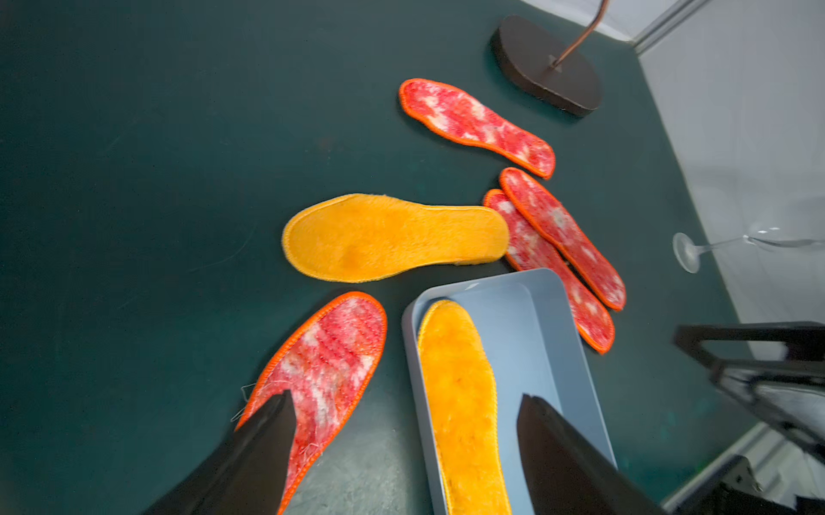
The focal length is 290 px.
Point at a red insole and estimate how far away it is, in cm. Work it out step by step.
Position in the image: (325, 363)
Endpoints: (267, 365), (346, 420)
Size in the image = sqrt((346 - 267)^2 + (420 - 365)^2) = 96 px
Real size: about 7.2 cm
Depth = focal length * real size / size in the image = 290 * 7.2 / 96 = 21.8 cm
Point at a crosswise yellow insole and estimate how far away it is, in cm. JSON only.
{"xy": [459, 381], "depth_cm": 26.6}
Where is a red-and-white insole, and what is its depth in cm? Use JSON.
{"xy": [456, 116], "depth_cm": 35.7}
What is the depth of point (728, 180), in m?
0.555
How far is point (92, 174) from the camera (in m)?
0.205
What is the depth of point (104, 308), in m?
0.190
